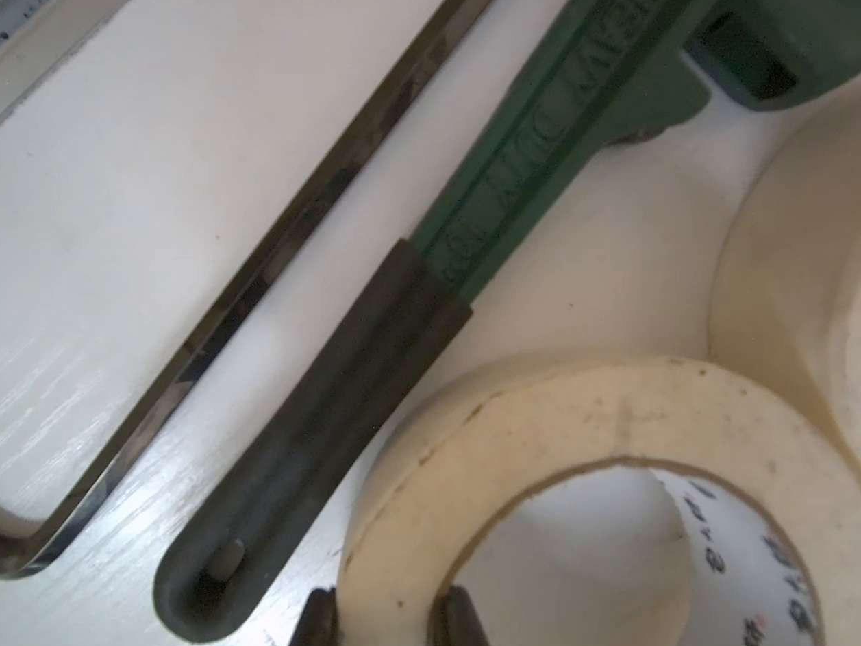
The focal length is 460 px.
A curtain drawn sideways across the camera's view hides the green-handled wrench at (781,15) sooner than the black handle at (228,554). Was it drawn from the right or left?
right

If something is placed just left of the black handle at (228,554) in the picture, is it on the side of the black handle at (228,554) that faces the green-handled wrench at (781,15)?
no

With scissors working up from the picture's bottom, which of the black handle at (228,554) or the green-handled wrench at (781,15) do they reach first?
the black handle

